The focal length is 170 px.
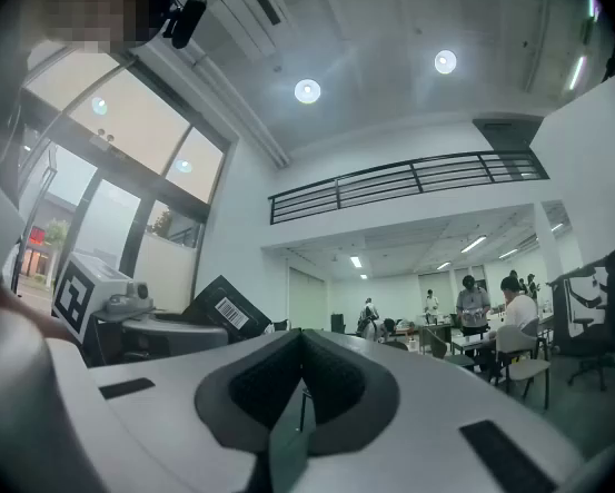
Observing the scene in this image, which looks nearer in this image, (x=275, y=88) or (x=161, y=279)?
(x=161, y=279)

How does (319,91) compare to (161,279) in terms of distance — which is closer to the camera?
(161,279)

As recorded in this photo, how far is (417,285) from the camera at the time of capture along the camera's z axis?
719.8cm

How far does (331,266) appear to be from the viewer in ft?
20.99

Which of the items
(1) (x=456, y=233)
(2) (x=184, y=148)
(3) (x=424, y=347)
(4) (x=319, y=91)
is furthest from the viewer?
(3) (x=424, y=347)

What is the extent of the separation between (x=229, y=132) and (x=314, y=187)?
247.0 cm

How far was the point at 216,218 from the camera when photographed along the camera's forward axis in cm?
275.5

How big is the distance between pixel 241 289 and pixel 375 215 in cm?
288.6

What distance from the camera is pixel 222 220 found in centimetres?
288.0

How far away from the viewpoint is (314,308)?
20.064ft

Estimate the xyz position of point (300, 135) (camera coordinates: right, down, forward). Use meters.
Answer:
(-0.158, -3.001, 4.031)

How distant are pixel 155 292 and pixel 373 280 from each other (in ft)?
26.80

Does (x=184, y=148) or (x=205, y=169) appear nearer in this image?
(x=184, y=148)

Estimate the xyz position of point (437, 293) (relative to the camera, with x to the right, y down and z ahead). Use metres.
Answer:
(6.268, 2.248, 6.851)

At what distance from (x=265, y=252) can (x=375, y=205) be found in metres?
2.60

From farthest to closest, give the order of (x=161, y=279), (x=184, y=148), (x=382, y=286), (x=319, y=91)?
1. (x=382, y=286)
2. (x=319, y=91)
3. (x=184, y=148)
4. (x=161, y=279)

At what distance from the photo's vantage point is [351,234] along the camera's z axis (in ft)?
10.24

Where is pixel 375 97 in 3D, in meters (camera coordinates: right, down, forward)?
(1.615, -3.452, 2.996)

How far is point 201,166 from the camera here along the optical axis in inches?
116.14

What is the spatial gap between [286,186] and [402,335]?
25.162 feet

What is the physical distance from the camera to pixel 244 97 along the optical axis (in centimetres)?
297.3

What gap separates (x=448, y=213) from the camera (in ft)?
7.99

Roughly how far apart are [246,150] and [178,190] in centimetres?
202.6
